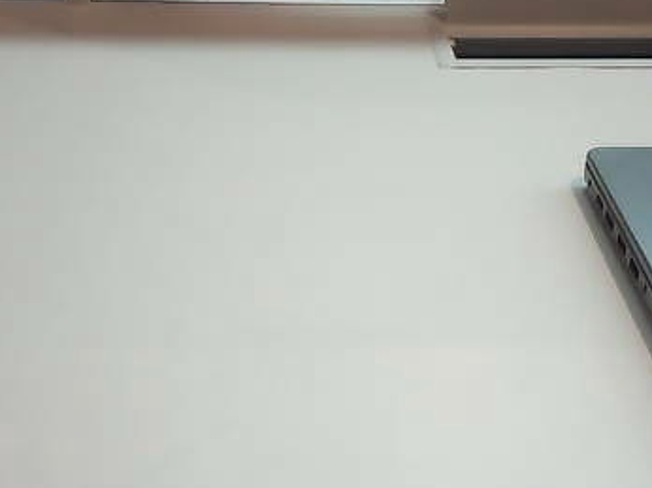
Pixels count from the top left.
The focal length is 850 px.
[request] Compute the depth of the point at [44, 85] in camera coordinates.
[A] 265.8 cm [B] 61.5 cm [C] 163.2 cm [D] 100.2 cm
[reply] [B]
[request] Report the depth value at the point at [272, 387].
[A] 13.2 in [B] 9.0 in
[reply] [A]
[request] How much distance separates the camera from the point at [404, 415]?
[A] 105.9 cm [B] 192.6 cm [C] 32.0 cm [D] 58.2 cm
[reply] [C]
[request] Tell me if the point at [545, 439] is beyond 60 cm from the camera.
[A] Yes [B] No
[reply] [B]
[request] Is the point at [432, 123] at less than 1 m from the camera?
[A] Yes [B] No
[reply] [A]
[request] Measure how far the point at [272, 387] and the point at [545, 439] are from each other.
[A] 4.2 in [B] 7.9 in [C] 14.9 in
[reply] [A]
